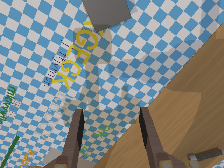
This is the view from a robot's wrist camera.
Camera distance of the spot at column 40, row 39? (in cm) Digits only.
18.4
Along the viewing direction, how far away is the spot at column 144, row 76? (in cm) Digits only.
21.3
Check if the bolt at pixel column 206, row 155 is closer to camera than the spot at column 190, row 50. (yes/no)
no
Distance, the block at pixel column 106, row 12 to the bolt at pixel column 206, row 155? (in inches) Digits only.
11.3
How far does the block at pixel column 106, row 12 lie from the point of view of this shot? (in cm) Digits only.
14.8
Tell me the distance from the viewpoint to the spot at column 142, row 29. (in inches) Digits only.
7.1
